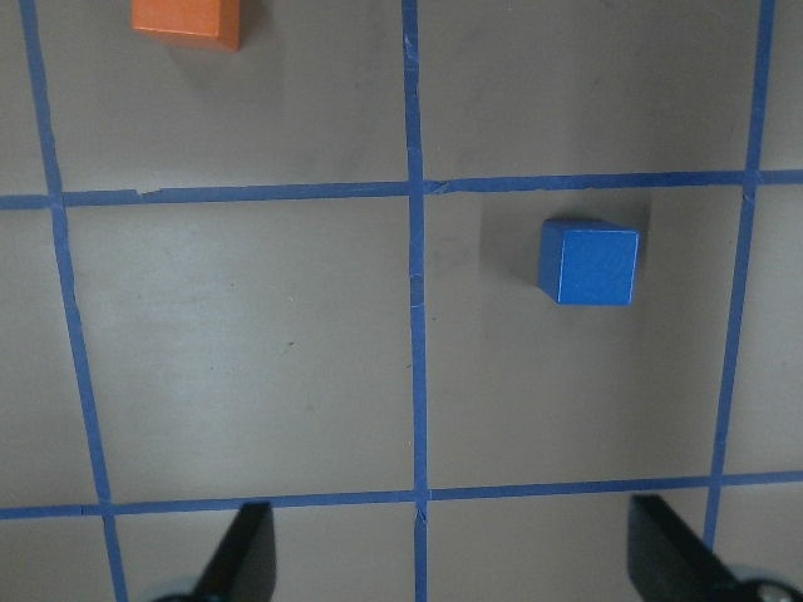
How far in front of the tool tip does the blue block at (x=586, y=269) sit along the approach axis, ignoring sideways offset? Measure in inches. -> 8.6 inches
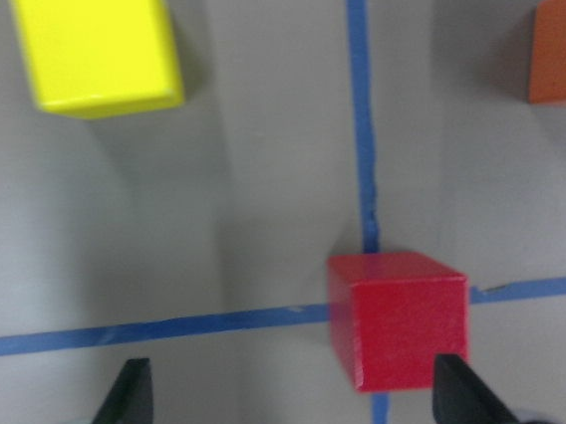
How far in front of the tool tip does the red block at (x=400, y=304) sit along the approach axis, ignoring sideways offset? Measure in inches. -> 0.3 inches
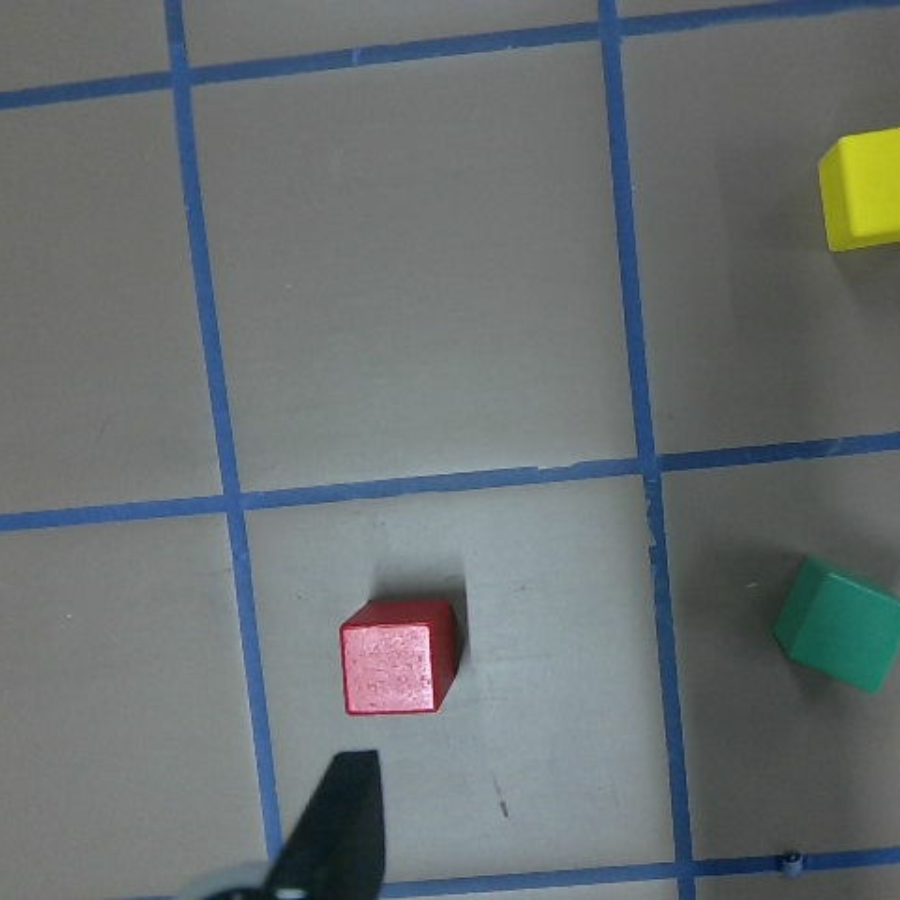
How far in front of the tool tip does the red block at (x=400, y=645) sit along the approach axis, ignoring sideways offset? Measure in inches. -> 11.2 inches
